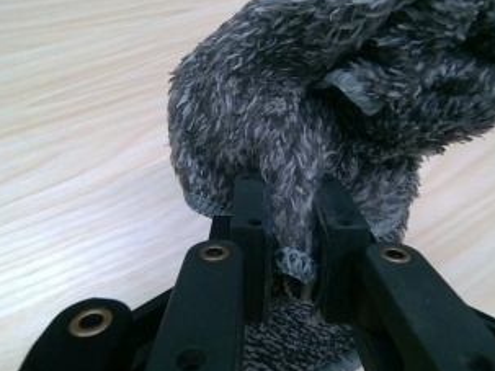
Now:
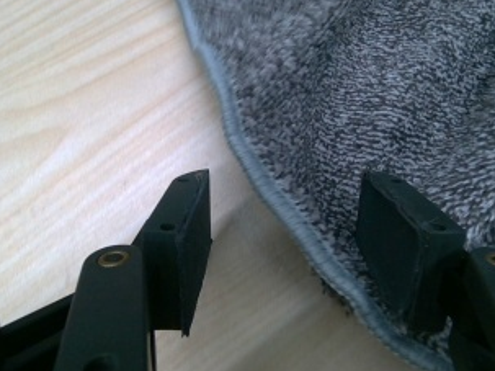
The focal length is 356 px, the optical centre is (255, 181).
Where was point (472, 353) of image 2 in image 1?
on the gripper
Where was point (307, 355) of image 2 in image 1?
out of view
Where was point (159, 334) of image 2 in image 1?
out of view
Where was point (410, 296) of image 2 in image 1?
on the gripper
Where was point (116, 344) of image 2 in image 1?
on the gripper
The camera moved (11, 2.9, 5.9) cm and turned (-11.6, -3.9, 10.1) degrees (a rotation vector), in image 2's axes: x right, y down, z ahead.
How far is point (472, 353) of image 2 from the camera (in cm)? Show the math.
Same point in image 1: it moves with the camera, so can't triangulate
Depth ≈ 6.5 cm
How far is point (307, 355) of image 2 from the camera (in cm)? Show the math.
Same point in image 1: out of view, so can't triangulate
Depth ≈ 10.0 cm
